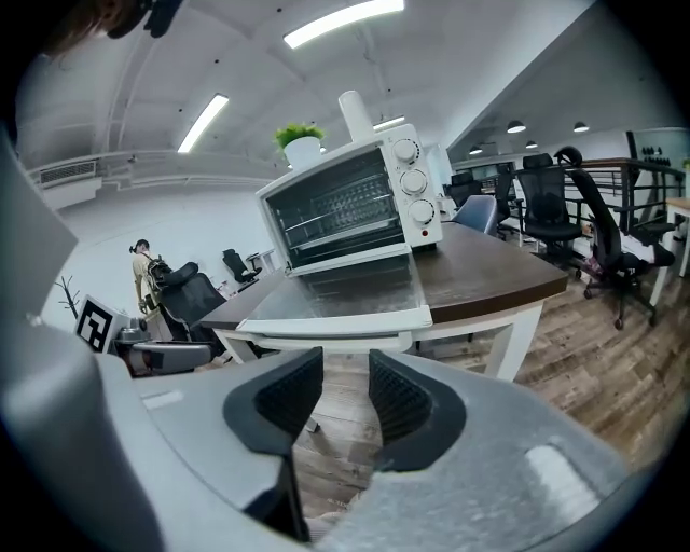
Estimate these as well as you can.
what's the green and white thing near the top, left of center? It's a green plant in a white pot.
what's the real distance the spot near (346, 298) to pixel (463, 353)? roughly 97.1 cm
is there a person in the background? Yes, someone is standing at the left.
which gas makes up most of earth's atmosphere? nitrogen
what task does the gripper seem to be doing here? opening or closing an oven door
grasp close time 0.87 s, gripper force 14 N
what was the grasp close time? 0.87 s
